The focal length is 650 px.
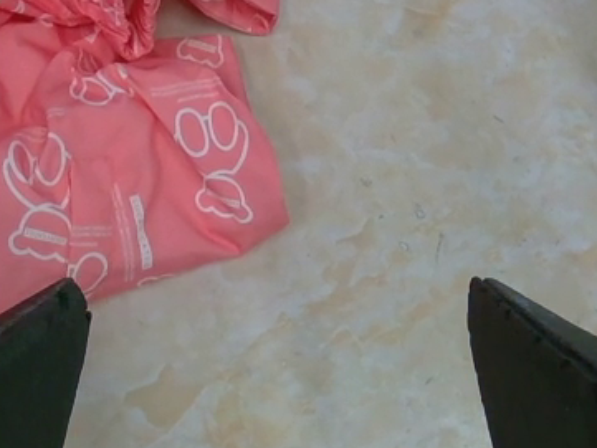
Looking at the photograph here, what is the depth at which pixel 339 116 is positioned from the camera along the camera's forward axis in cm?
42.2

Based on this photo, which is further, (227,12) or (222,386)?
(227,12)

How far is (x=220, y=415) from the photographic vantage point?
351mm

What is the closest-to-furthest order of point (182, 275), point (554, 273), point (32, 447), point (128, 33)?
point (32, 447), point (128, 33), point (182, 275), point (554, 273)

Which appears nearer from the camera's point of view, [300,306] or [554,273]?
[300,306]

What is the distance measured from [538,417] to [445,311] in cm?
28.2

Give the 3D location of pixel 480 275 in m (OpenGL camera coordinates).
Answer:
(0.110, -0.031, -0.398)

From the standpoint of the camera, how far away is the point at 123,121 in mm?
320

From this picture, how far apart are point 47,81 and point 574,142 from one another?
33.5cm

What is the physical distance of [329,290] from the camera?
38.3 cm

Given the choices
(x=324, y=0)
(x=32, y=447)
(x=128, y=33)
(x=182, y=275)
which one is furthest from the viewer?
(x=324, y=0)

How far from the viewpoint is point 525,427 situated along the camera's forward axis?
0.382 feet

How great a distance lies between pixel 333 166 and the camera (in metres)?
0.41

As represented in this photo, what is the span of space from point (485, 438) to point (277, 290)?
14.3 cm

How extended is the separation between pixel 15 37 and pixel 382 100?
228 millimetres

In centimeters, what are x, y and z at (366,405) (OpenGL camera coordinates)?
(3.8, -10.1, -36.4)

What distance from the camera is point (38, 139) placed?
1.011ft

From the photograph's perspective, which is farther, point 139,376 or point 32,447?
point 139,376

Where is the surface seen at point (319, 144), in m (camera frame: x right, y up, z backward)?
(0.013, 0.051, -0.413)

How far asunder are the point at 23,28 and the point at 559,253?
0.34 m

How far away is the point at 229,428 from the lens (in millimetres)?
350

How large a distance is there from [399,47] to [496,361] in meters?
0.35

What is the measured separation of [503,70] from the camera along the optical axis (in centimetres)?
45.1
